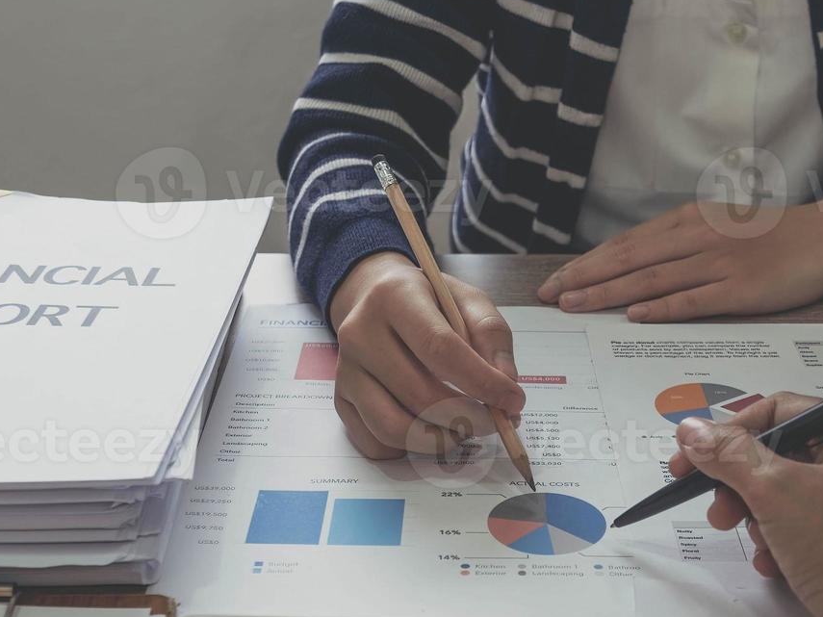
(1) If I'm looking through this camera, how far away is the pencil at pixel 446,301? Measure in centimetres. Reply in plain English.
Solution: The range from the camera to the pencil at pixel 446,301 is 64.0 cm.
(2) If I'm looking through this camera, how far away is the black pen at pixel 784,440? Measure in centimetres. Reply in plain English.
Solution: The range from the camera to the black pen at pixel 784,440 is 54.4 cm.
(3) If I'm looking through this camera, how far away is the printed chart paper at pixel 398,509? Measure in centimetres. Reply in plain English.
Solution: The range from the camera to the printed chart paper at pixel 398,509 is 58.0 cm.
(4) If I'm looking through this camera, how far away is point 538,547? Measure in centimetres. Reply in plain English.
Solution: The range from the camera to point 538,547 is 55.9 cm.
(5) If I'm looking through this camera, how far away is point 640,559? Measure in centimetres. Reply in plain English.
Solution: The range from the camera to point 640,559 is 55.2 cm.
